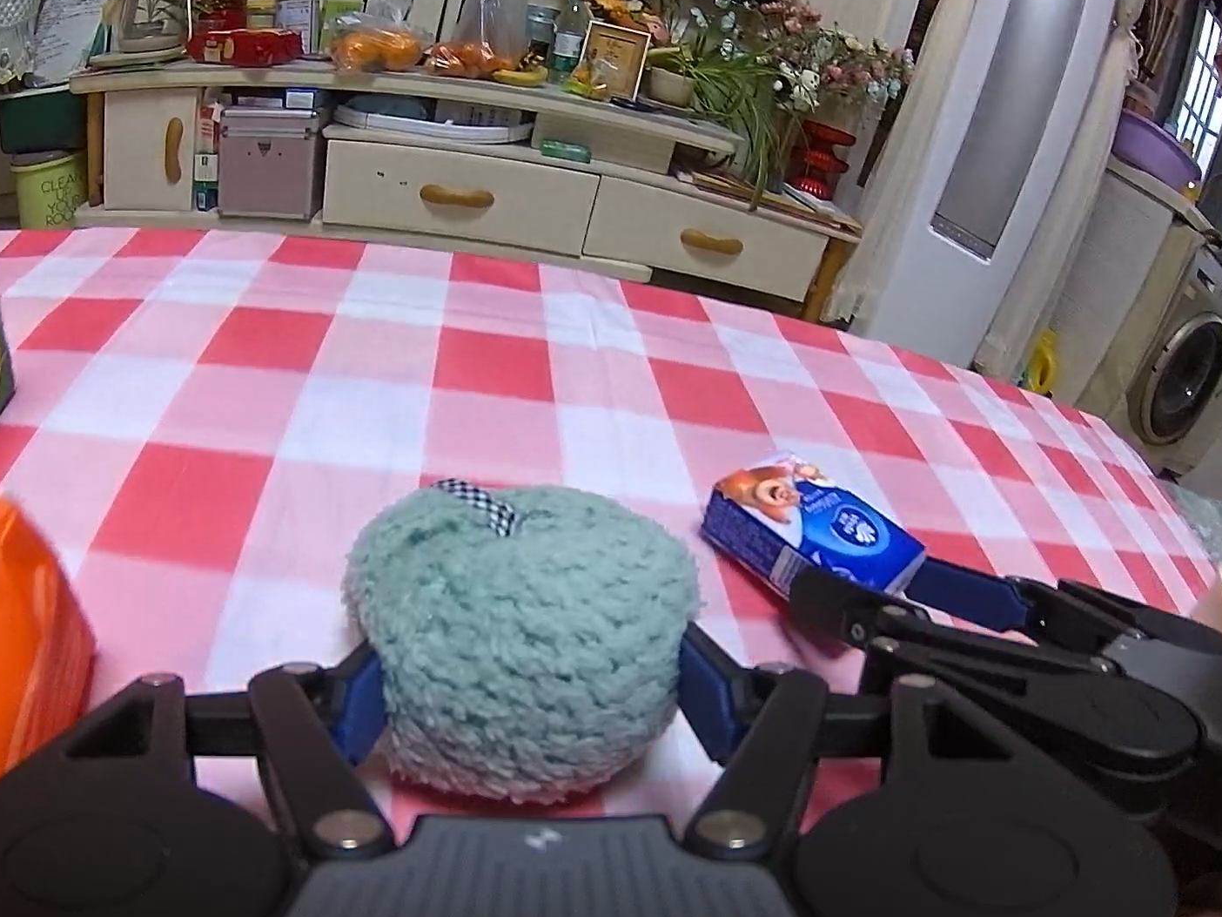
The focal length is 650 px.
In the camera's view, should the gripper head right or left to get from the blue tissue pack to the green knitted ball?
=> left
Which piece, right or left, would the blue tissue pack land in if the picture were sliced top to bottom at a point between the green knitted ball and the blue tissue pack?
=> right
